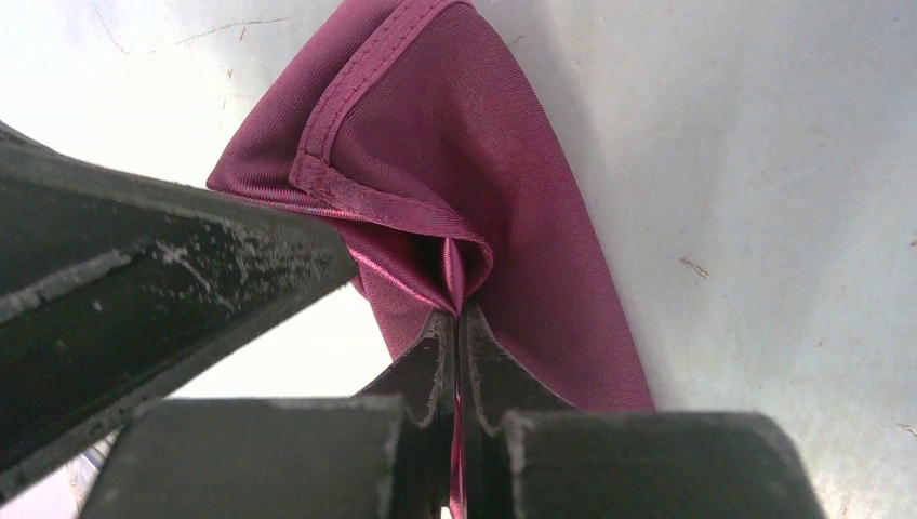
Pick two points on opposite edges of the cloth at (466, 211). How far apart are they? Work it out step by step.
Physical span ≈ 13.8 cm
Edge pixels: (296, 56), (643, 373)
Span in the image = √((643 - 296)² + (373 - 56)²) = 470 px
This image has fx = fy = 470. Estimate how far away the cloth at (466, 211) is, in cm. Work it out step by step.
Distance from the camera = focal length × physical span / span in the image = 470 × 13.8 / 470 = 13.8 cm
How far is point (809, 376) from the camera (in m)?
0.11
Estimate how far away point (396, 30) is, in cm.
12.5
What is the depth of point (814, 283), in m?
0.10
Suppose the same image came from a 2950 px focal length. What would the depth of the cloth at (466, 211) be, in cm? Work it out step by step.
Distance from the camera = focal length × physical span / span in the image = 2950 × 13.8 / 470 = 86.6 cm
